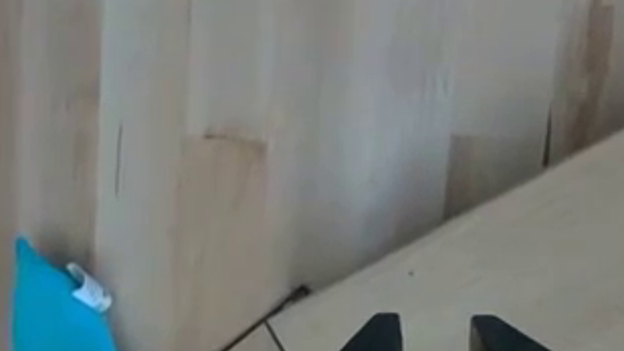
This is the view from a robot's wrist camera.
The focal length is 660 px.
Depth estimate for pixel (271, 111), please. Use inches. 13in
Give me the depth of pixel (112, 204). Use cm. 35cm
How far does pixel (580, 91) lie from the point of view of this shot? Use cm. 29cm
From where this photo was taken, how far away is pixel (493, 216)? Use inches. 10in
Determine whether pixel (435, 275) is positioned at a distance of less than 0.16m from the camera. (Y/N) N
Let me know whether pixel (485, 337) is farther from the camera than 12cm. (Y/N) N
